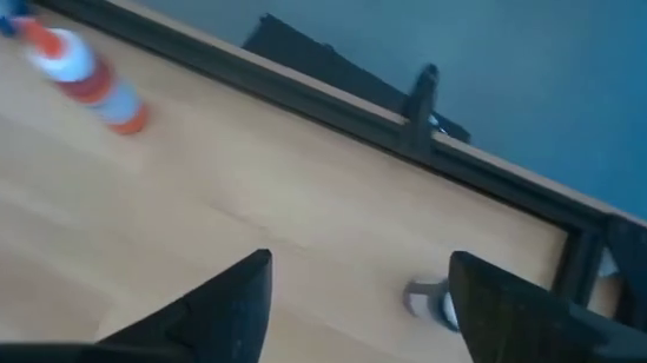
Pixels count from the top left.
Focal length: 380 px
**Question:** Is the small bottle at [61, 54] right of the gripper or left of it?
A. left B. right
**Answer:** A. left

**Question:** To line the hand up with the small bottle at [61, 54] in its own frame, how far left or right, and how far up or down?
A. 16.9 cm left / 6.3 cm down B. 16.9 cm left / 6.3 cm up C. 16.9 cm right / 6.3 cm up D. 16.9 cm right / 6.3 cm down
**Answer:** B. 16.9 cm left / 6.3 cm up

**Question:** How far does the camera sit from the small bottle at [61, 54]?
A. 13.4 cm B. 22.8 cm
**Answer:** B. 22.8 cm

